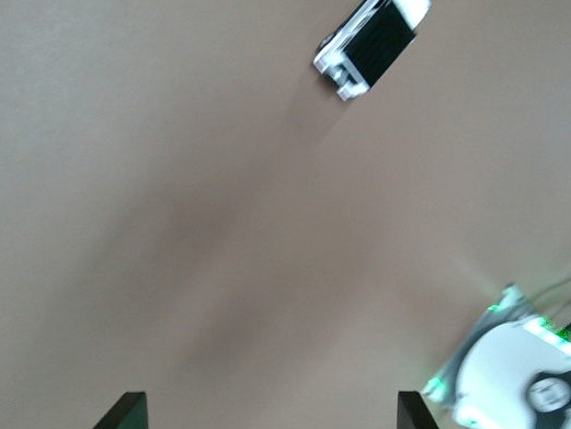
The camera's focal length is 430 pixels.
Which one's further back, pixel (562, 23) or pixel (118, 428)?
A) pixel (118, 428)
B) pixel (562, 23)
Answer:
B
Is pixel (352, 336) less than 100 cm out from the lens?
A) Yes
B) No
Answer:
A
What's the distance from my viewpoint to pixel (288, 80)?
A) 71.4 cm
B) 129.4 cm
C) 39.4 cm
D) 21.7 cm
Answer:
C
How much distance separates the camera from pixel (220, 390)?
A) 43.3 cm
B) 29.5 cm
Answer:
A
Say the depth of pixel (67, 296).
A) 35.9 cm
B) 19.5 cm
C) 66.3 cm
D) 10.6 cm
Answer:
A
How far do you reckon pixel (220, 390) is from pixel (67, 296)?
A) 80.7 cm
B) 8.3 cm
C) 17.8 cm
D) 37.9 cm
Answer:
C
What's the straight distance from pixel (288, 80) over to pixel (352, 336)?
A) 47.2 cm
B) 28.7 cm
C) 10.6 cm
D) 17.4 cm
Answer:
B
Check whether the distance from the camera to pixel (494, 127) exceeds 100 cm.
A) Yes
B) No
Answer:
B
